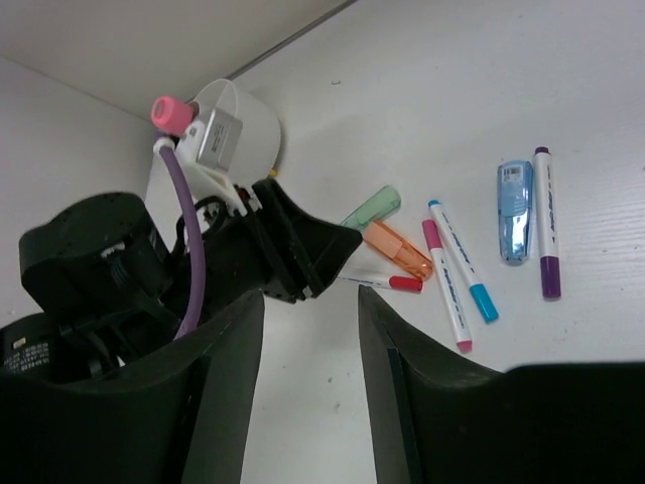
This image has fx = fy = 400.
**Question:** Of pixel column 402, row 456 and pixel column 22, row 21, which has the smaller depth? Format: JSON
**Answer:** {"answer": "pixel column 402, row 456"}

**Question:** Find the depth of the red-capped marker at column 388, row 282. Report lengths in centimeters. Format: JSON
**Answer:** {"answer_cm": 39.0}

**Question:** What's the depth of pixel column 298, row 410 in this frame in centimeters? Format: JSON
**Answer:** {"answer_cm": 43.2}

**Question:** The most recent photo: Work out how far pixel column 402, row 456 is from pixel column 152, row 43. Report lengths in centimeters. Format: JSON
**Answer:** {"answer_cm": 79.2}

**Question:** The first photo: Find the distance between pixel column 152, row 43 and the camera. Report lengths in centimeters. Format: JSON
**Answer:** {"answer_cm": 68.4}

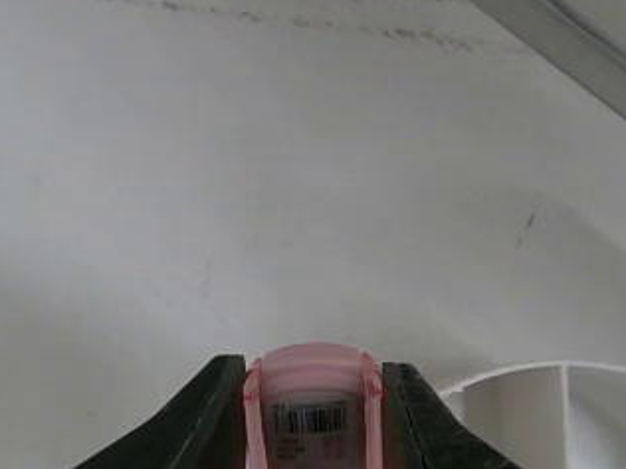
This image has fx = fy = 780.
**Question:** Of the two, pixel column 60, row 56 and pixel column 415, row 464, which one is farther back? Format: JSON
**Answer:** {"answer": "pixel column 60, row 56"}

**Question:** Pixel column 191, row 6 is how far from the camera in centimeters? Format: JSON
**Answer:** {"answer_cm": 34.0}

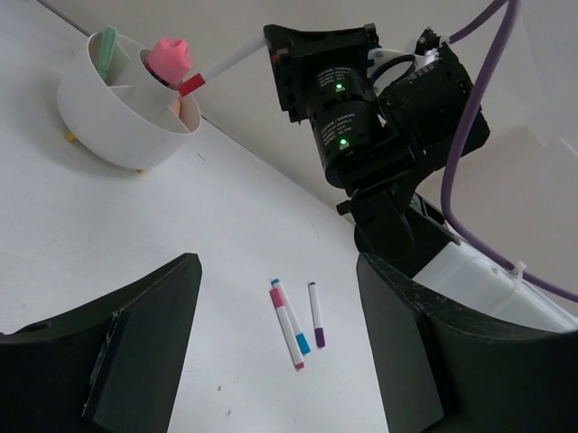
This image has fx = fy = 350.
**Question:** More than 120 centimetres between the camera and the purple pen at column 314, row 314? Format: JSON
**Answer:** {"answer": false}

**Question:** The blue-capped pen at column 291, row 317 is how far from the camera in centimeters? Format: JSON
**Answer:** {"answer_cm": 53.8}

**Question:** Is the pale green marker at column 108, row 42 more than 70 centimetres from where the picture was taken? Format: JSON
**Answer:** {"answer": false}

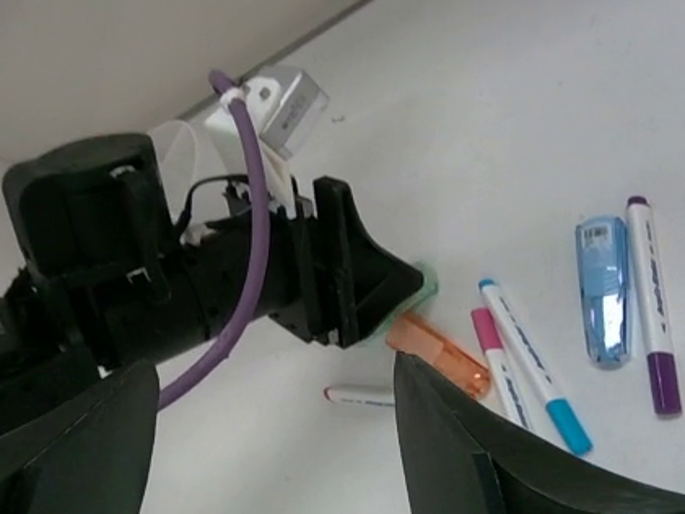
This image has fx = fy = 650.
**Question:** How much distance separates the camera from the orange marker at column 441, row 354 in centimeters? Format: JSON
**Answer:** {"answer_cm": 42.1}

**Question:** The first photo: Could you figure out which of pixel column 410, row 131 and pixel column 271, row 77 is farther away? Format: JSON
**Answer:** {"answer": "pixel column 271, row 77"}

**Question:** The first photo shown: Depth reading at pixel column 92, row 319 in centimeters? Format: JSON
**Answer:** {"answer_cm": 22.9}

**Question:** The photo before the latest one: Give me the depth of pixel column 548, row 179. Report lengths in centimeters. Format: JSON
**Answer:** {"answer_cm": 80.9}

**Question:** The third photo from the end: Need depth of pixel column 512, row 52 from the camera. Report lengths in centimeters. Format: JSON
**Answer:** {"answer_cm": 33.9}

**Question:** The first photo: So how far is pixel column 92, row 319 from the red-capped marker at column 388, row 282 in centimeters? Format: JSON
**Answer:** {"answer_cm": 25.5}

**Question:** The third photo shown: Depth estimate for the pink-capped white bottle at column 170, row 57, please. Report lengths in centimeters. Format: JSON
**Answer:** {"answer_cm": 38.0}

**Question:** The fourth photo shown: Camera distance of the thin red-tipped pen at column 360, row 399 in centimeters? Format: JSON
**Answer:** {"answer_cm": 45.5}

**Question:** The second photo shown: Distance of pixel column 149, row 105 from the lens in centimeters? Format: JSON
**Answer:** {"answer_cm": 33.0}

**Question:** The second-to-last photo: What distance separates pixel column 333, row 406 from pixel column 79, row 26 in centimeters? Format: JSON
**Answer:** {"answer_cm": 69.5}

